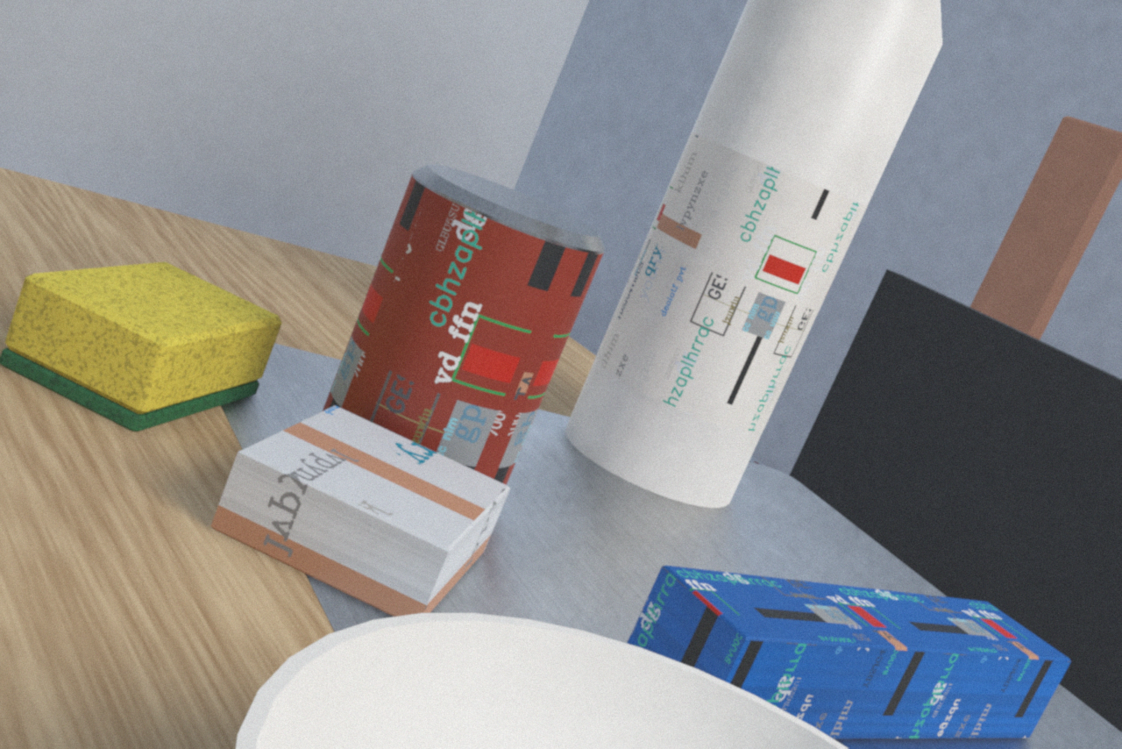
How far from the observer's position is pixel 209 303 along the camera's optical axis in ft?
1.53

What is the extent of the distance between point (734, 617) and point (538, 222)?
0.15m

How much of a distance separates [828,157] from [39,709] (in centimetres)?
39.9

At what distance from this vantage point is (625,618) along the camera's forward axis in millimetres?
433

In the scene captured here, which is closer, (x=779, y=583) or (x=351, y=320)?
(x=779, y=583)

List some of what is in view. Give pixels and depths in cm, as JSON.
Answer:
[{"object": "box", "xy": [361, 510], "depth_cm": 36.3}, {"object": "can", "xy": [466, 317], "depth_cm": 43.2}]

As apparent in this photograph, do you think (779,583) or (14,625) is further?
(779,583)

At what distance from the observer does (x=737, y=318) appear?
22.37 inches

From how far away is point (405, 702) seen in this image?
0.831ft

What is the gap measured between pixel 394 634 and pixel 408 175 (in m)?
0.69

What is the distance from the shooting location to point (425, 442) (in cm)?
44.3

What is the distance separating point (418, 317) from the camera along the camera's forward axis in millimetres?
436

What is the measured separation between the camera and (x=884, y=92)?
0.55 meters

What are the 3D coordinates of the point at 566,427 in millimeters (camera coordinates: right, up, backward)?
(3, -26, -626)

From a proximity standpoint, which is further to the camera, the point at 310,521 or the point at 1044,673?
the point at 1044,673

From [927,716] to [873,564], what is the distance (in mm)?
192

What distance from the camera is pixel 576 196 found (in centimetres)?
560.1

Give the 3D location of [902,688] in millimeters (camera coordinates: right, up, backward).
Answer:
(111, -102, -416)
